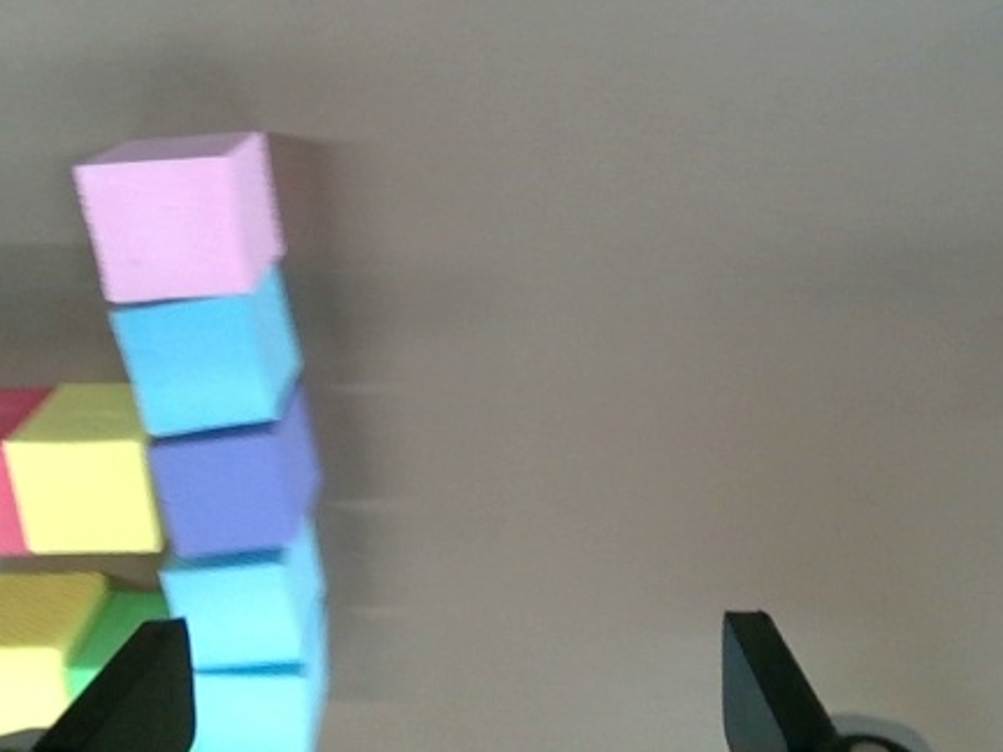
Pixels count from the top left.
Width across the yellow block at pixel (77, 460), please. Answer: Roughly 64 mm
What depth would a depth sensor at the camera report for the light blue block at pixel (212, 363)? Answer: Roughly 397 mm
